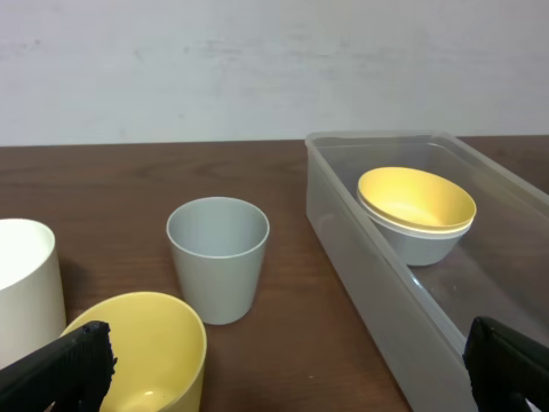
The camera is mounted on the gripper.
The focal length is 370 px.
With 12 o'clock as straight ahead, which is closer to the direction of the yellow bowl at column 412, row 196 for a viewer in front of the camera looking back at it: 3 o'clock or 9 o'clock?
9 o'clock

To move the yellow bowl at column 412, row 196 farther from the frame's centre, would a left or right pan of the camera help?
left

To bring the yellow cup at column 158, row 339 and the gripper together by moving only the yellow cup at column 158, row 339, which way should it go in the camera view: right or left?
right

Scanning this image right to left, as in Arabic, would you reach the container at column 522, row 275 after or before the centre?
before

